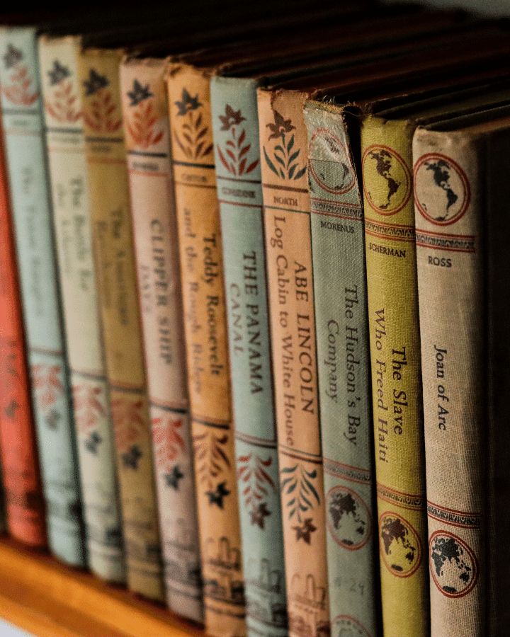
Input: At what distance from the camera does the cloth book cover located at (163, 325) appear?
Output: 21.7 inches.
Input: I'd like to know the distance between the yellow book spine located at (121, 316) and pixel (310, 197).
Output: 4.5 inches.
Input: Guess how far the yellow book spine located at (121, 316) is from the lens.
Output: 22.4 inches.
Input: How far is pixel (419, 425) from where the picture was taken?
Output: 19.0 inches.
